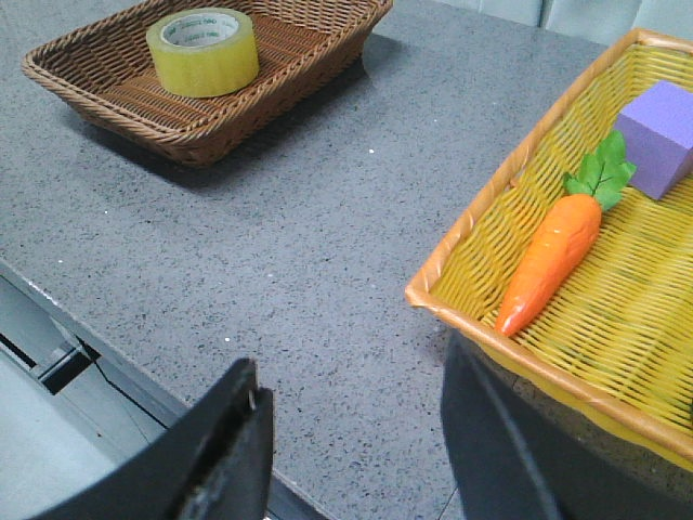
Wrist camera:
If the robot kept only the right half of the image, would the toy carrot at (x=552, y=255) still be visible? yes
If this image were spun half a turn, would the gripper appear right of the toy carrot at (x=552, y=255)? yes
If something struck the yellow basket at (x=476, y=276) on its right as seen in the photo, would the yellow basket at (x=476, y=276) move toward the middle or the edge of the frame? the middle
